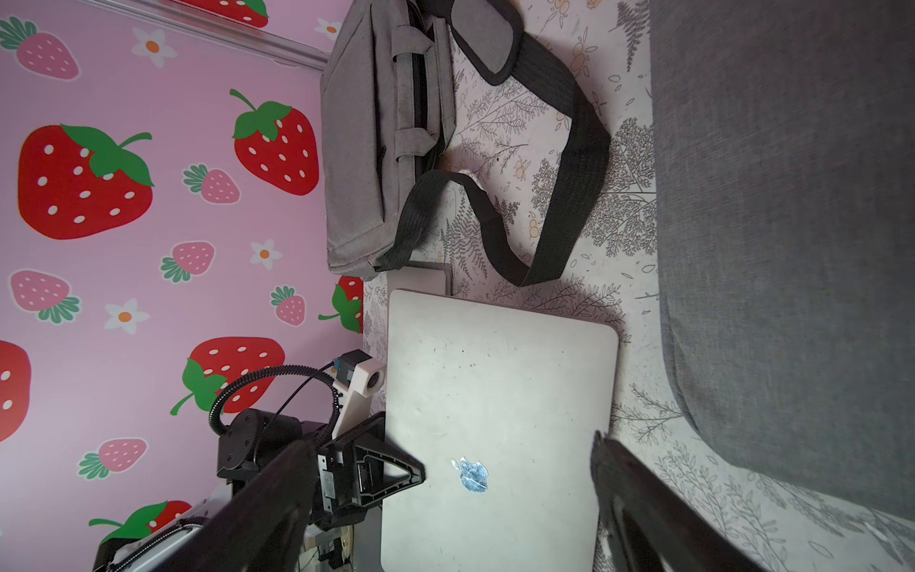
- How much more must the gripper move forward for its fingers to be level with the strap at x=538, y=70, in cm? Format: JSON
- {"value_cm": 27.5}
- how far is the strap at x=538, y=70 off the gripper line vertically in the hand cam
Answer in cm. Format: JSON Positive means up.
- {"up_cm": 11.7}
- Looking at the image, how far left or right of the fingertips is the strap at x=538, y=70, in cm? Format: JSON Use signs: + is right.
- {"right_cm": 7.5}
